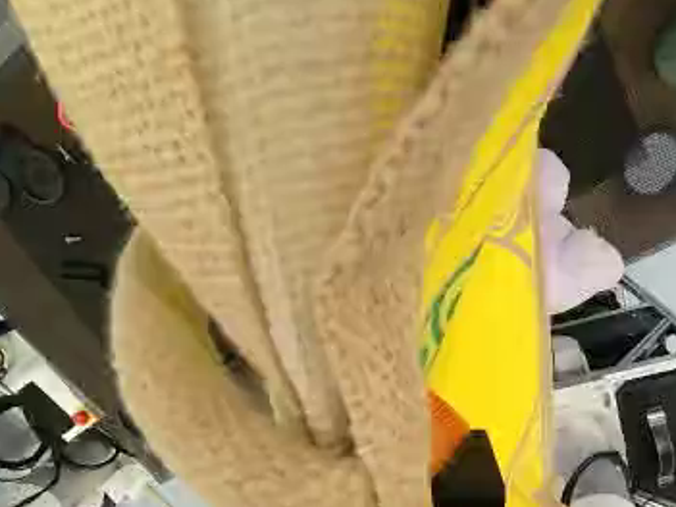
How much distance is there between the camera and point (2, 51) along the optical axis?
73.2cm

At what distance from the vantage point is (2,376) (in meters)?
1.049

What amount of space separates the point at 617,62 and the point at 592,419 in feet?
1.797

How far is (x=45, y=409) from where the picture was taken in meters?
1.107

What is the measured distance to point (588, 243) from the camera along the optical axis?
0.467 meters

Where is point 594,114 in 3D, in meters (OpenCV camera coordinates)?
(0.319, -0.175, 0.566)

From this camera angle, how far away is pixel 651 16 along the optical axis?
1.740 ft

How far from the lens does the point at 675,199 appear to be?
0.558 meters

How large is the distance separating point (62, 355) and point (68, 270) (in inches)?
6.18

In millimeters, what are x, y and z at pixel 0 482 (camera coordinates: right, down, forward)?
(-725, 501, 1064)

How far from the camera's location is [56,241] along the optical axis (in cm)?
79.4

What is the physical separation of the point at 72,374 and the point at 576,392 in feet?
2.849

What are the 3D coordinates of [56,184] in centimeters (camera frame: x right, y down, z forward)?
(-39.0, -9.0, 76.2)

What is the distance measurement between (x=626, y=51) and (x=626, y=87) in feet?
0.130

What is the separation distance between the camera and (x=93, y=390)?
85.4 centimetres

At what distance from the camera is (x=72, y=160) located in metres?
0.753
